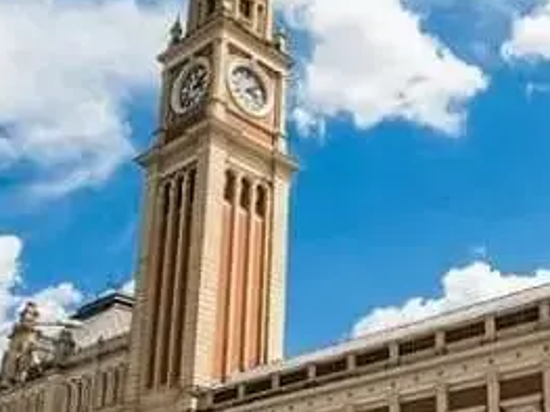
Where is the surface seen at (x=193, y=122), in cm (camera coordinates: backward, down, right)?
(-5546, -467, -452)

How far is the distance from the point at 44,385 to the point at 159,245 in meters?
11.9

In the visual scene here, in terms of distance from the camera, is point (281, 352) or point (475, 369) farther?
point (281, 352)

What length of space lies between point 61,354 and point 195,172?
561 inches

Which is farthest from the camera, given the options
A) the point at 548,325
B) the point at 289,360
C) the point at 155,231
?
the point at 155,231

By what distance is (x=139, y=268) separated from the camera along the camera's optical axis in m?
54.6

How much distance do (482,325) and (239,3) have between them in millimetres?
32356

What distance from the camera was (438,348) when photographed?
35225 millimetres

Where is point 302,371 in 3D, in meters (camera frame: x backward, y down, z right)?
(-41.54, 7.24, 1.17)

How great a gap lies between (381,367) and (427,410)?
2.93 metres

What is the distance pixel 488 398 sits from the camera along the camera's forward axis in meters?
33.1

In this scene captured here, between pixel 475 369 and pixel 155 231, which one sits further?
pixel 155 231

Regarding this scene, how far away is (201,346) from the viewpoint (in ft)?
158

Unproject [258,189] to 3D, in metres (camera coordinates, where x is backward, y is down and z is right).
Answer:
(-55.84, -0.93, -0.92)

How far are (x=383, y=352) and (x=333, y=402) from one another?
10.3 feet

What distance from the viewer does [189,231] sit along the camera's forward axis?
52.7m

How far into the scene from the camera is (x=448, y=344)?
1385 inches

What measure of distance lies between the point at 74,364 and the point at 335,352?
834 inches

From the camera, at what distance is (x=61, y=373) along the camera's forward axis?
57.2 m

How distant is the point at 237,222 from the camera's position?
175 ft

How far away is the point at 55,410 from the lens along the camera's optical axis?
185ft

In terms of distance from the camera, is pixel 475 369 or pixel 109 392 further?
pixel 109 392

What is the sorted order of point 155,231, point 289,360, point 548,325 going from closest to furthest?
point 548,325
point 289,360
point 155,231
